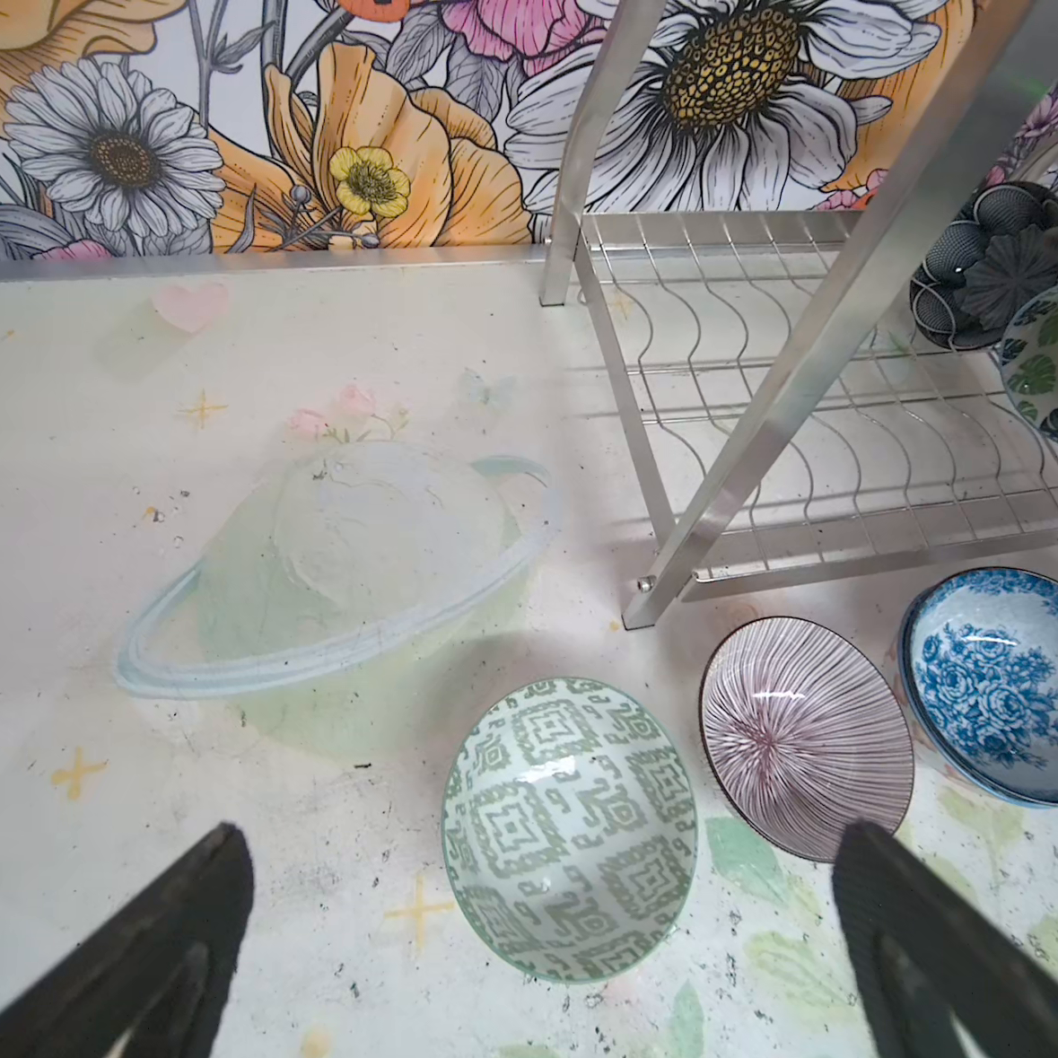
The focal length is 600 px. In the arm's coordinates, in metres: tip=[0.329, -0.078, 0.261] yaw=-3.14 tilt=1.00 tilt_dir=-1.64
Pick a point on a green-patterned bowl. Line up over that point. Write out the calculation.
Green-patterned bowl: at (571, 831)
Going straight down, the gripper lands at: (489, 892)
Error right in the picture ≈ 0.043 m
Error up in the picture ≈ 0.026 m
Picture right, in the arm's axes = (cos(yaw), sin(yaw)) = (cos(-3.14), sin(-3.14)) = (-1.000, -0.002)
Picture up, in the arm's axes = (-sin(yaw), cos(yaw)) = (0.002, -1.000)
Move = error right × picture right + error up × picture up = 0.043 × (-1.000, -0.002) + 0.026 × (0.002, -1.000) = (-0.043, -0.026) m
Target = tip + move = (0.329, -0.078) + (-0.043, -0.026) = (0.286, -0.104) m
Distance to move = √((-0.043)² + (-0.026)²) = 0.050 m
Lined up to begin with (within 0.02 m)? 0.050 ≥ 0.02, so no
